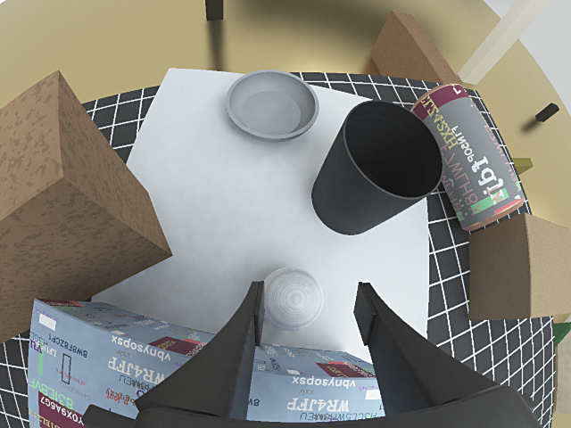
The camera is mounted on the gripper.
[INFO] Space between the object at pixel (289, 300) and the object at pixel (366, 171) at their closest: 4.0 cm
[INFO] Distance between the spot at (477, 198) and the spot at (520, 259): 6.0 cm
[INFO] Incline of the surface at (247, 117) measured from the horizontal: 1°
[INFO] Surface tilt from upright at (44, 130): 90°
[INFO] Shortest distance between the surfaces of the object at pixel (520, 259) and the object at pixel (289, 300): 14.7 cm
